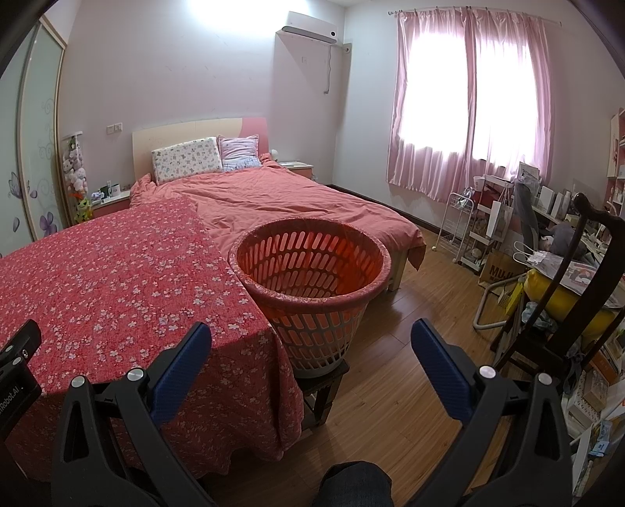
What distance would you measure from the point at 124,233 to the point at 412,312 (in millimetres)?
1385

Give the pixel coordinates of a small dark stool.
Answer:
(324,386)

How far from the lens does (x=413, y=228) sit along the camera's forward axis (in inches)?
48.33

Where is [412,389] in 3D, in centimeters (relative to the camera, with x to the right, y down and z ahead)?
(43.0, 58.3, 85.6)

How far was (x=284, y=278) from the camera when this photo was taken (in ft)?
1.81

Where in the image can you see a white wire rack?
[465, 222]

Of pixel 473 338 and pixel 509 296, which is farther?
pixel 509 296

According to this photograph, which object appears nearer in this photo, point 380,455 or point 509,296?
point 380,455

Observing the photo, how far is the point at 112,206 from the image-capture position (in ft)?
4.93

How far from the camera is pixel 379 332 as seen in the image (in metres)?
1.16

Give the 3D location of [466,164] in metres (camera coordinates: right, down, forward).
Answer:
(1.419, -0.831, 1.784)

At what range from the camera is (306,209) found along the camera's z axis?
1.28m

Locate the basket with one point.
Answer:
(313, 273)

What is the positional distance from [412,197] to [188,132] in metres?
2.46

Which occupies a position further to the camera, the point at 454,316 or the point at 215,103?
the point at 215,103

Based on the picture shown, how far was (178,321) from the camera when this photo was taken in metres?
0.22

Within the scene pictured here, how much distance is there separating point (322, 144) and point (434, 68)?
5.945ft

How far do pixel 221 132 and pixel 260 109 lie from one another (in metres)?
0.56

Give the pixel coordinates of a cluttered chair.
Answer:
[563, 296]

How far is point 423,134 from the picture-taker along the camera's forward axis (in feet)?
6.82

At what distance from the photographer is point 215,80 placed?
72.74 inches
